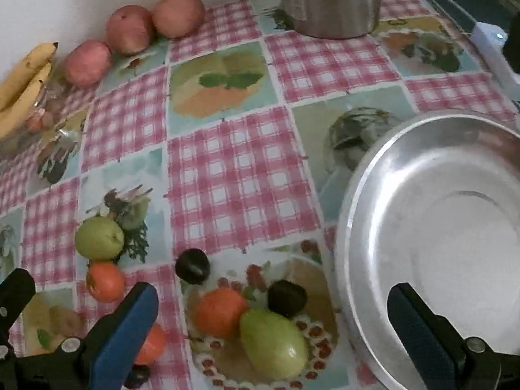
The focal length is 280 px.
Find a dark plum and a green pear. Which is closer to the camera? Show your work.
Dark plum: pixel (287, 298), depth ≈ 18.2 cm
Green pear: pixel (274, 343), depth ≈ 15.7 cm
Depths: 15.7 < 18.2
Answer: green pear
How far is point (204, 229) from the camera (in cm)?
22.9
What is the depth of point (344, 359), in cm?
17.5
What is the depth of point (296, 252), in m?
0.21
